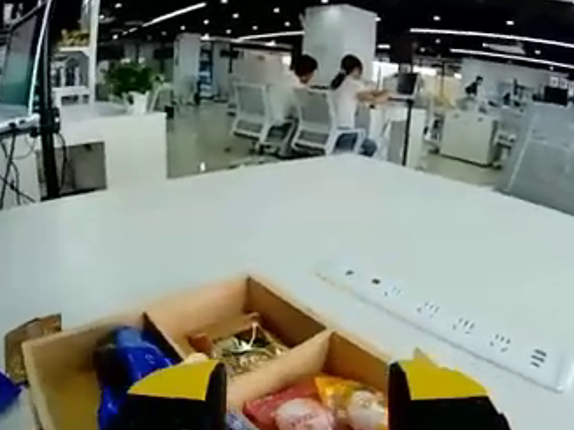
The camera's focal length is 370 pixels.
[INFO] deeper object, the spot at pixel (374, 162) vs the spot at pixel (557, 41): spot at pixel (557, 41)
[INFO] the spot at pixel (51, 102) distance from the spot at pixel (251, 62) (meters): 4.48
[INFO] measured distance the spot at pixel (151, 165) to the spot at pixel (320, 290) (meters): 1.87
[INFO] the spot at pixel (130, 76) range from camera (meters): 1.87
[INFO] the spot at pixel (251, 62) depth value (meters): 4.81
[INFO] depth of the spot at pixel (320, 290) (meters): 0.39
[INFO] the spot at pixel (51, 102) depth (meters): 0.73
